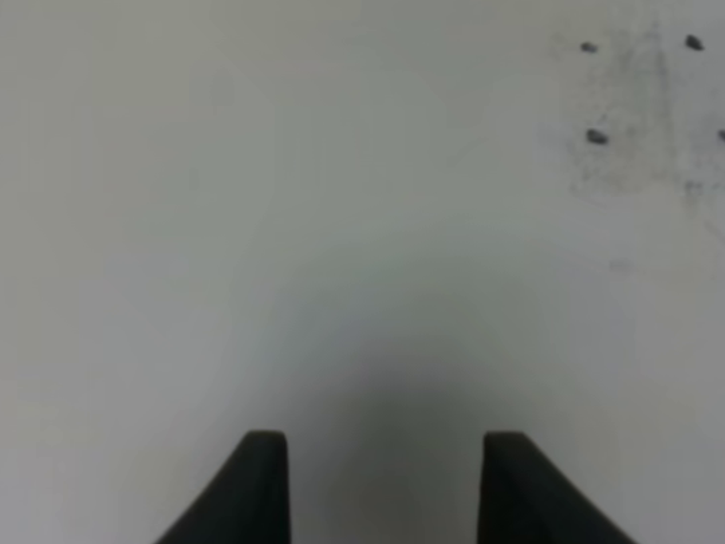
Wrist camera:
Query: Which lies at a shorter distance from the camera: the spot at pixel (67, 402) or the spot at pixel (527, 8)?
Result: Going with the spot at pixel (67, 402).
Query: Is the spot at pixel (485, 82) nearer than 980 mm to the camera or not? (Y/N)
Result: Y
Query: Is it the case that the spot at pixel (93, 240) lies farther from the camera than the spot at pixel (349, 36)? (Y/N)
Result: N
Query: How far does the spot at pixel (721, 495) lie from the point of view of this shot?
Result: Around 338 mm.
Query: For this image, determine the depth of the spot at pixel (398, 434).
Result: Roughly 342 mm from the viewpoint.
